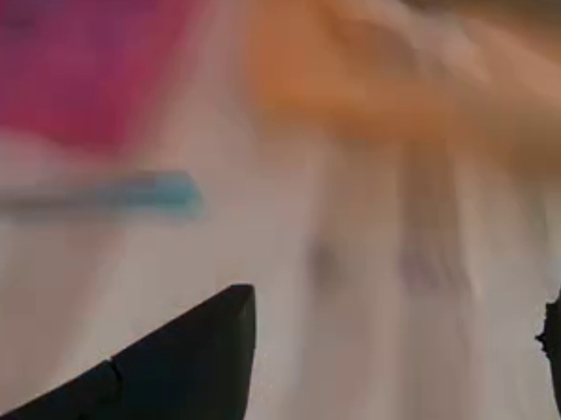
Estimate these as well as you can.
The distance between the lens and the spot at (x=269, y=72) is 330 millimetres.
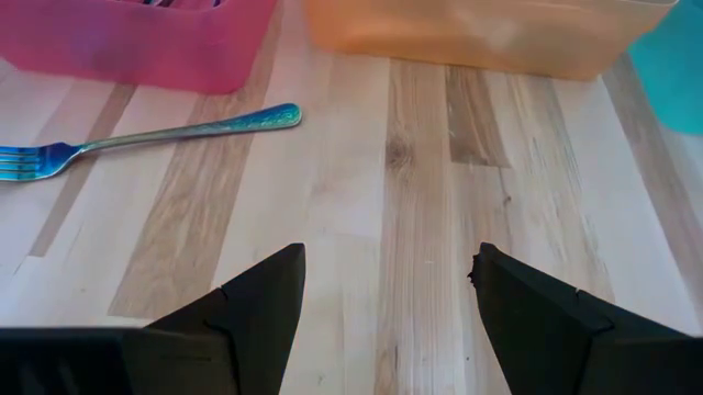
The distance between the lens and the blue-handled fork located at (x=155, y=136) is 224 millimetres.
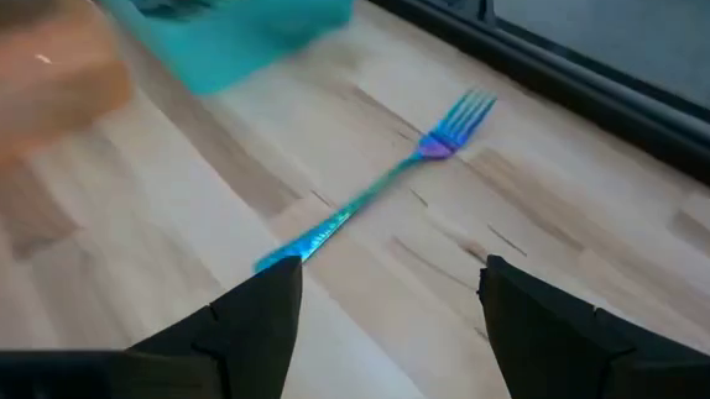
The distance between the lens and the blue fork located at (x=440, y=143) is 285 millimetres.
